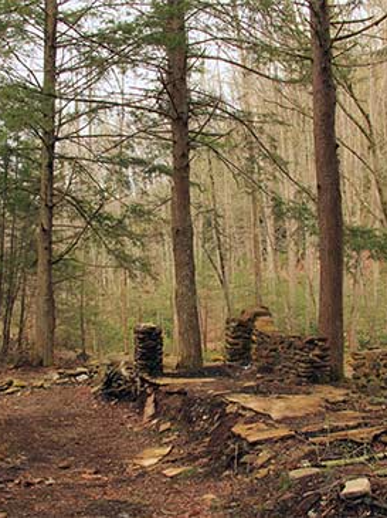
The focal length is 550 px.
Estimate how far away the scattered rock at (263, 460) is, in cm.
533.6
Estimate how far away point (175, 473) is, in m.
6.15
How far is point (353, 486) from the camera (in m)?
3.91
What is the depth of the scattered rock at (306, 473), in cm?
459.4
